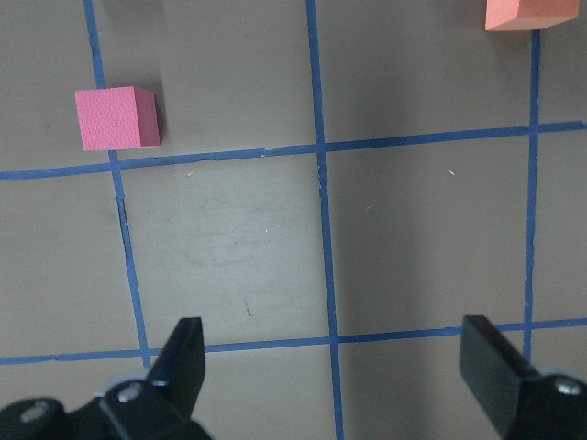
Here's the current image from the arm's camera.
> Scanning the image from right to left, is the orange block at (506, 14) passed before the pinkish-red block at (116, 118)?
Yes
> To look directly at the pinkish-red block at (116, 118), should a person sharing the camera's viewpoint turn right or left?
Left
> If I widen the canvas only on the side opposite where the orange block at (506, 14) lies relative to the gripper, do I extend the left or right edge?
Left
